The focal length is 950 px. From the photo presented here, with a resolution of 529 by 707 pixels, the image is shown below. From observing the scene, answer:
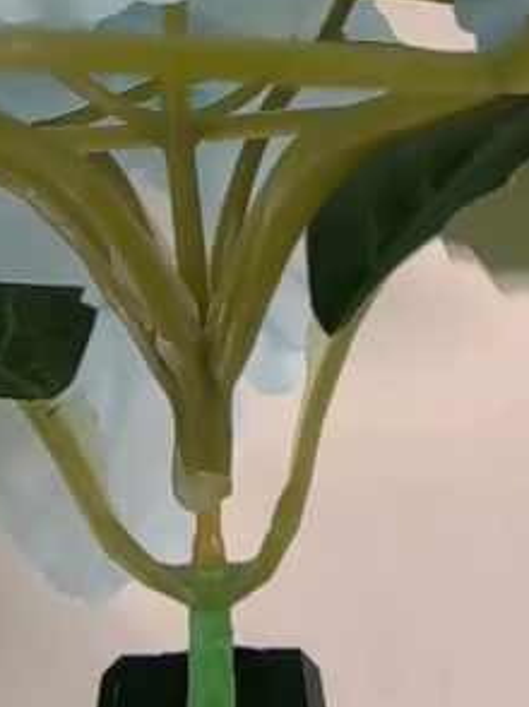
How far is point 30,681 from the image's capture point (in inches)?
9.58

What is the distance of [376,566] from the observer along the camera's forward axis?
0.759ft

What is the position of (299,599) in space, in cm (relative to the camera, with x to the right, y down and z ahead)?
(0.8, 5.7, 23.4)

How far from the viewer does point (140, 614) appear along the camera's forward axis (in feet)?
0.786

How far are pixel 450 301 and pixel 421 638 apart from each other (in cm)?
7.7

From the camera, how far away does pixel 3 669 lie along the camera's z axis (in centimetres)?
24.4

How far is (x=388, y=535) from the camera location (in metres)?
0.231

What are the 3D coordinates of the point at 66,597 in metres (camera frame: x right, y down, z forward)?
(-0.050, 0.060, 0.243)

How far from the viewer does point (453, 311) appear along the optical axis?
0.231 meters

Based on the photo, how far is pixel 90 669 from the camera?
0.792ft

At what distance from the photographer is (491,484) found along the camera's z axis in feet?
0.749

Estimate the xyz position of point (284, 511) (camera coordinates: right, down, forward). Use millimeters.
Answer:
(4, 36, 233)

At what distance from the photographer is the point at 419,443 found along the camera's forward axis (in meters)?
0.231

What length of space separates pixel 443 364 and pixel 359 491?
0.036 m

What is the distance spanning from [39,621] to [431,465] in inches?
4.09
